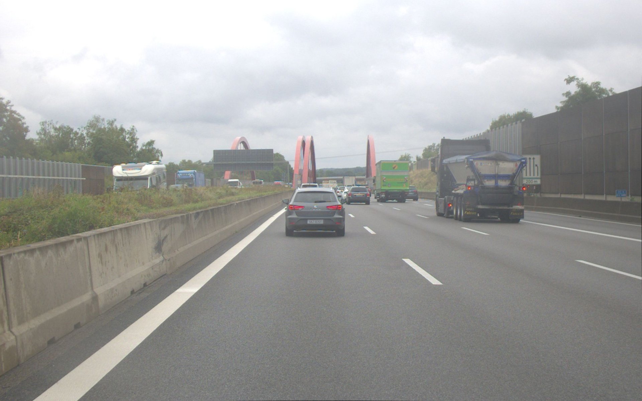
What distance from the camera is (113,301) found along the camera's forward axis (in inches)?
522

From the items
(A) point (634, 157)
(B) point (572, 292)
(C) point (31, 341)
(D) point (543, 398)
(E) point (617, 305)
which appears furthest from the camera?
(A) point (634, 157)

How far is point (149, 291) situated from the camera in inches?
623

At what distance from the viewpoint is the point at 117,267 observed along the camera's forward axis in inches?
549

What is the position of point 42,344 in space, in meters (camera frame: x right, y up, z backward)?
(-2.37, -1.26, -9.83)

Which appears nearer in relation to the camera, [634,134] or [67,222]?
[67,222]

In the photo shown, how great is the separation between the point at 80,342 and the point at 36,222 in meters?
10.9

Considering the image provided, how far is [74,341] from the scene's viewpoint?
36.2 feet

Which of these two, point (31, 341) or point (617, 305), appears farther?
point (617, 305)

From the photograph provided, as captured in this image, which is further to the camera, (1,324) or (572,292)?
(572,292)

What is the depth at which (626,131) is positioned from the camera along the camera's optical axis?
5930cm

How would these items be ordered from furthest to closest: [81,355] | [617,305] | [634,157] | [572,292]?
1. [634,157]
2. [572,292]
3. [617,305]
4. [81,355]

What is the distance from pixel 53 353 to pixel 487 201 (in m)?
37.5

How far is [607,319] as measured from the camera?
43.4 feet

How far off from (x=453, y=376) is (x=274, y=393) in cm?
158

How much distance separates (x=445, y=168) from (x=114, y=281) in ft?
150

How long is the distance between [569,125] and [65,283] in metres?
64.8

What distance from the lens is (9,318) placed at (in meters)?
9.02

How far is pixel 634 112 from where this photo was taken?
5803 cm

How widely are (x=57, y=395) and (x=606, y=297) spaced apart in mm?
9321

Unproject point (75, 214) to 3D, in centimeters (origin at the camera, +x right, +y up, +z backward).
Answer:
(-443, -32, -2087)

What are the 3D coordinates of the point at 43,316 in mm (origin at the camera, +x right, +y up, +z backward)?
(-2423, -1047, -10074)

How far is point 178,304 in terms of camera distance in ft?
46.8
